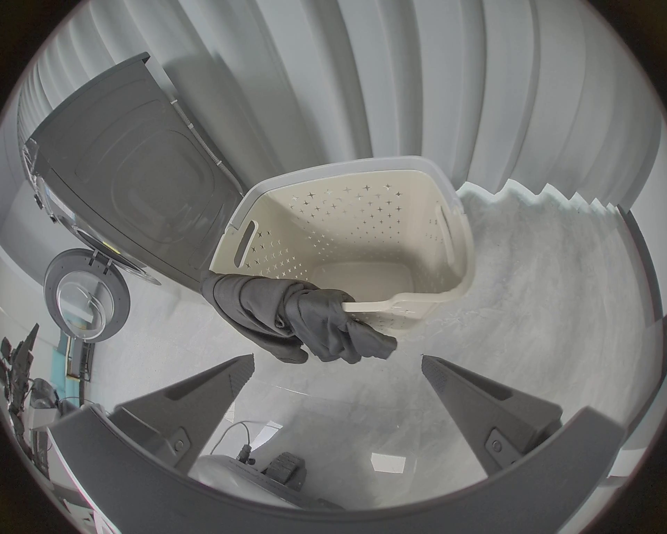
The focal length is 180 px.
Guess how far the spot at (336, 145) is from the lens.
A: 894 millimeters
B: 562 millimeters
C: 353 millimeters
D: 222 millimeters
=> B
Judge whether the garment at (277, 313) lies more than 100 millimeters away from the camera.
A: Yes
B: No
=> A
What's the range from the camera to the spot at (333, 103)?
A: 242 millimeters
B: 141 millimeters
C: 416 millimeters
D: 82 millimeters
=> C
